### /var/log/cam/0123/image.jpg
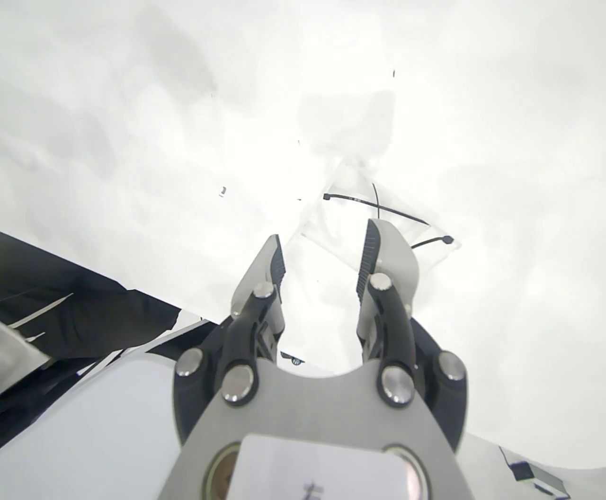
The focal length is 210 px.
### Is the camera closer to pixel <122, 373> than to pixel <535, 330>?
No

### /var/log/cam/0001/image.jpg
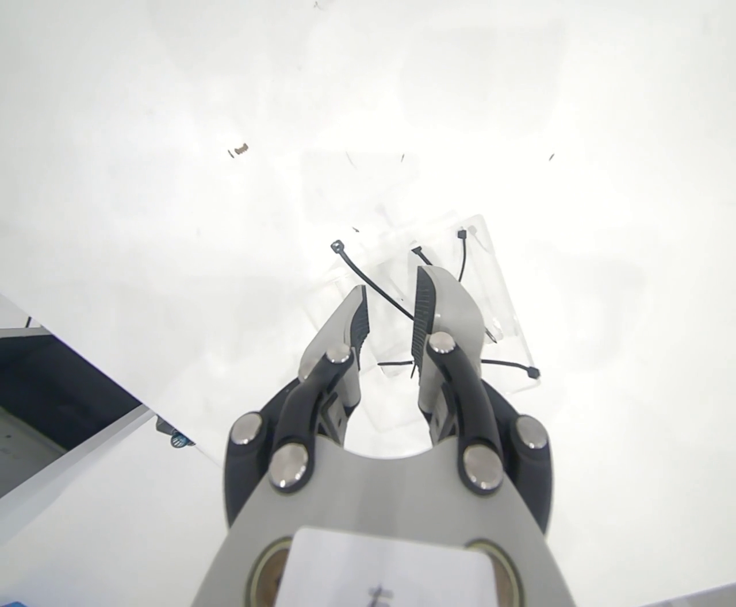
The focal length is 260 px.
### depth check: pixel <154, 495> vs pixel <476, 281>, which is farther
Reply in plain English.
Pixel <154, 495> sits farther back.

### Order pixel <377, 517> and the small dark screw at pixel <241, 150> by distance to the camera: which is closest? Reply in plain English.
Pixel <377, 517>, by the look of it.

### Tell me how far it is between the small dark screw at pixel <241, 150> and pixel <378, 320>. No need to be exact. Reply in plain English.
Roughly 128mm.

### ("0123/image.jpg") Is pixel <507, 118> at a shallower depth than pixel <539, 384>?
Yes

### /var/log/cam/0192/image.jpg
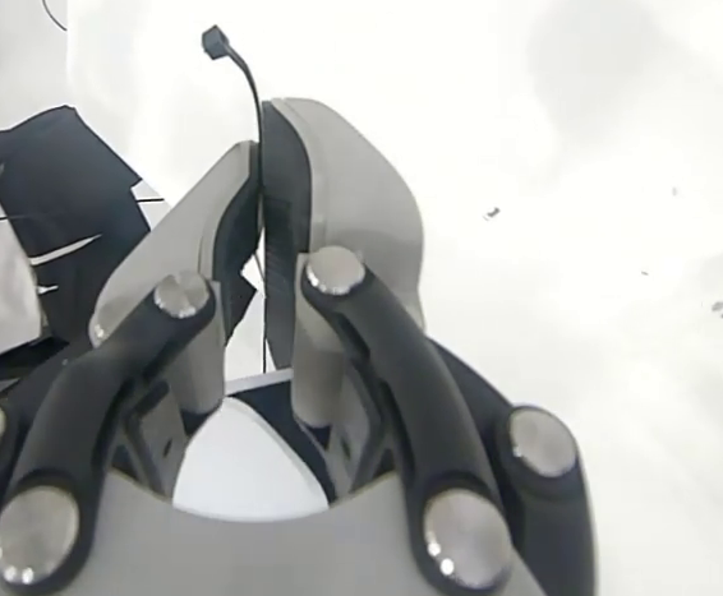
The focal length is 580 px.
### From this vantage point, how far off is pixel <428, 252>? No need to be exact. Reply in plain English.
It's about 387mm away.

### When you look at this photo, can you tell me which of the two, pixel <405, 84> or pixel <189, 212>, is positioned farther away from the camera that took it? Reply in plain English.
My answer is pixel <405, 84>.

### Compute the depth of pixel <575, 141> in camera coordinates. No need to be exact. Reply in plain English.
Its depth is about 297mm.

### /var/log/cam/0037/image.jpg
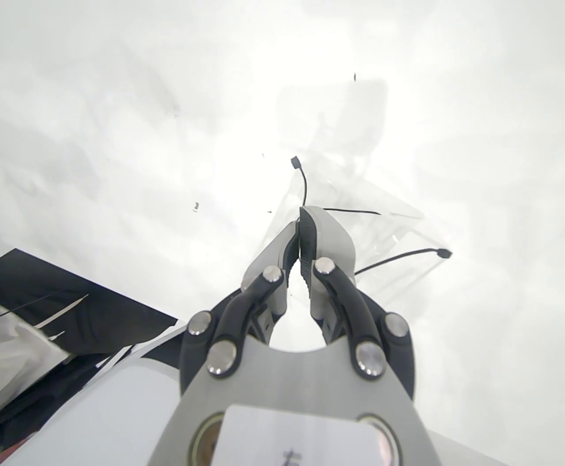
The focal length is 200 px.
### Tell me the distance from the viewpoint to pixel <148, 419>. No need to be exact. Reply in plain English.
271mm.

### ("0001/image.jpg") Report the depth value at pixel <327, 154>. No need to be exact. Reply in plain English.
It's roughly 142mm from the lens.

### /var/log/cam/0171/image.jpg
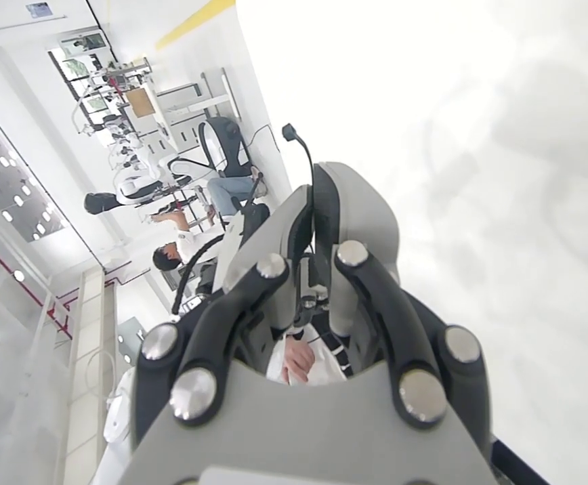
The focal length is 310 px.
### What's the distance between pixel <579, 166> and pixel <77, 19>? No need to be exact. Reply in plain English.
About 7169mm.

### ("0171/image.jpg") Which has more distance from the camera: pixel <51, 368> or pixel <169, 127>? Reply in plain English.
Pixel <51, 368> is the more distant one.

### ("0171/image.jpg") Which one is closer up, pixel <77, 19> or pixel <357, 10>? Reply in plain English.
Pixel <357, 10> is closer.

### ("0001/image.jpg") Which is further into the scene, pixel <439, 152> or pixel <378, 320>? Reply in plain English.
Looks like pixel <378, 320>.

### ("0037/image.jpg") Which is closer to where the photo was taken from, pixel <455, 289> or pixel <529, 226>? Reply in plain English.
It looks like pixel <529, 226> is nearer.

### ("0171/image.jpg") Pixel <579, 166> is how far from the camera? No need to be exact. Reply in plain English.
The camera is 162mm from pixel <579, 166>.

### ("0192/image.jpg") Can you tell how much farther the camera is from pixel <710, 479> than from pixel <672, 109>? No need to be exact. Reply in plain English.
Around 89mm deeper.

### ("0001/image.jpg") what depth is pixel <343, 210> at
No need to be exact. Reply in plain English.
Somewhere near 151mm.

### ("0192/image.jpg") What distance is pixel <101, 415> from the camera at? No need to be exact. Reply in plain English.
The depth is 70mm.

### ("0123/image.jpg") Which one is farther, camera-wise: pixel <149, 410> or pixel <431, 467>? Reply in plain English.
That would be pixel <149, 410>.

